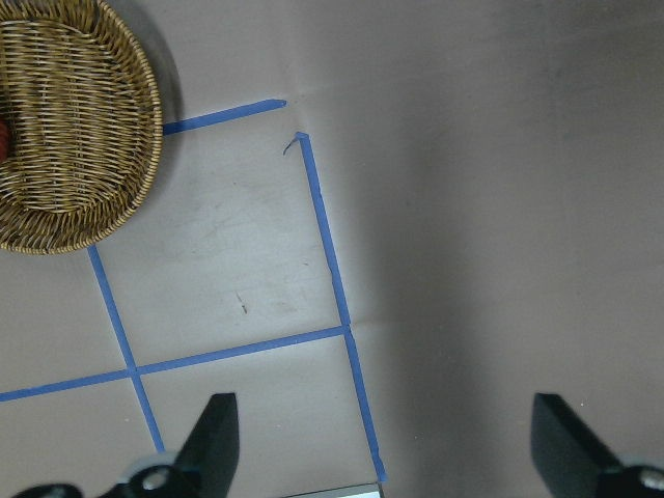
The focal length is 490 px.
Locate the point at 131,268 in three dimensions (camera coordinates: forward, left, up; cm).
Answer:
(50.1, 21.7, -2.0)

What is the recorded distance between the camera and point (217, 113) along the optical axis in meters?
0.460

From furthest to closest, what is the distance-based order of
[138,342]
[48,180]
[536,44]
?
[138,342] → [48,180] → [536,44]

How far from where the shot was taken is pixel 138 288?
507 mm

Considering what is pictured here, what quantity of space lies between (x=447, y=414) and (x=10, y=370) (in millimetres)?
487

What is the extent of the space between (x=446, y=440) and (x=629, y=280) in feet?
0.858

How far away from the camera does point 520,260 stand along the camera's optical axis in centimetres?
49.5

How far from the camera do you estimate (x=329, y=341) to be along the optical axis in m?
0.520

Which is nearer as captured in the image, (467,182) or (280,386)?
(467,182)

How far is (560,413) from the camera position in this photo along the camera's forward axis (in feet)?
0.406

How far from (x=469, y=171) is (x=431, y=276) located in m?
0.112

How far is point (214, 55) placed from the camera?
17.61 inches

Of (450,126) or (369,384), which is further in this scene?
(369,384)

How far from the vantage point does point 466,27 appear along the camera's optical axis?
43.8 centimetres

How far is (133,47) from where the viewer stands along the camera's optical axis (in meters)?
0.416

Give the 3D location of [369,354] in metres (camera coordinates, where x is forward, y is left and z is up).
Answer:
(0.523, -0.031, -0.114)

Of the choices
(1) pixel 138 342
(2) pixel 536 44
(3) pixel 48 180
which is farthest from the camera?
(1) pixel 138 342

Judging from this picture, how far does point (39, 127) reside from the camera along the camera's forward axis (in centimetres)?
46.2

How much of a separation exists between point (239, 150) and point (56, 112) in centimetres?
17.5

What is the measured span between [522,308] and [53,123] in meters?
0.502

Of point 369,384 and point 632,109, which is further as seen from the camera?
point 369,384

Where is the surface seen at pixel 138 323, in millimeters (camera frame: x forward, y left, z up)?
(517, 216, -80)

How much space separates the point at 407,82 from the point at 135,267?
0.329 m
